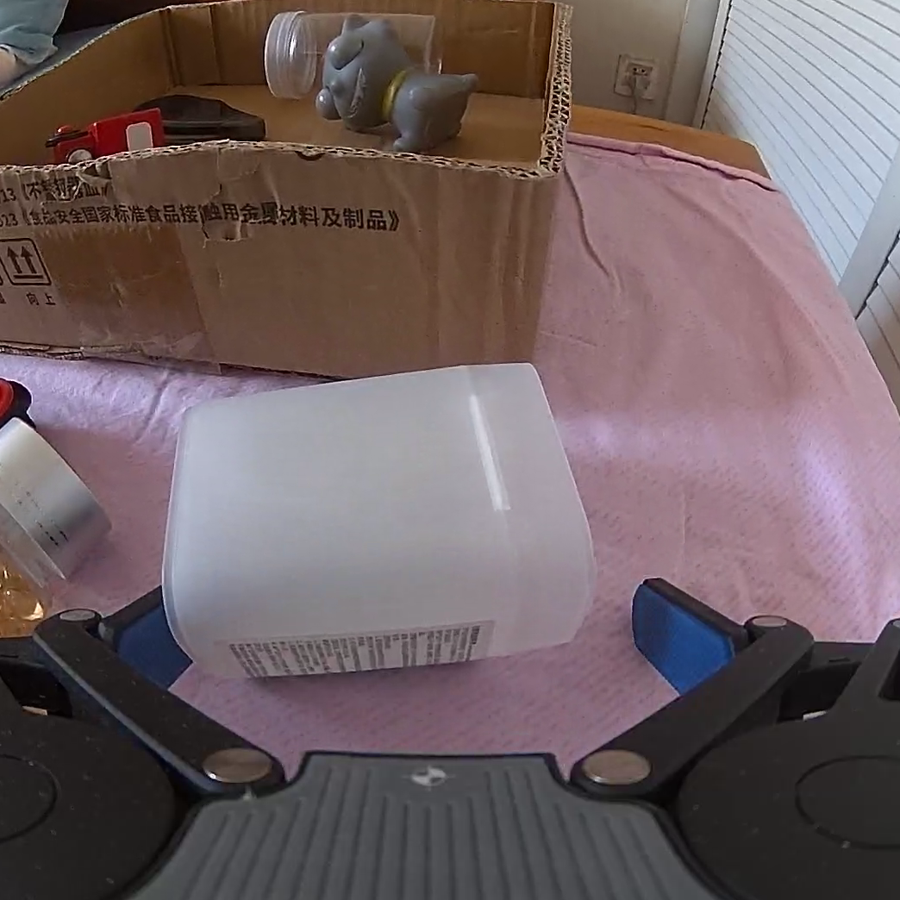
<question>If the cardboard box at (x=313, y=250) were slid sideways to the farther side edge of the photo, which edge would it reach, right or left?</question>
<answer>right</answer>
<question>Which wording, farther from or closer to, turns 'the grey figurine is ___ the lens than the white bottle at (x=380, y=522)' into a correct statement?</question>
<answer>farther from</answer>
<question>Which is nearer to bumping into the bottom border of the picture: the grey figurine or the white bottle at (x=380, y=522)?</question>
<answer>the white bottle</answer>
<question>Would a line sliding down from the top of the photo reach the white bottle at (x=380, y=522) before the grey figurine?</question>
<answer>no</answer>
<question>If the camera swivels sideways, in which direction, left or right, is the cardboard box at (x=313, y=250) lost before it is ever centred?</question>
<answer>right</answer>
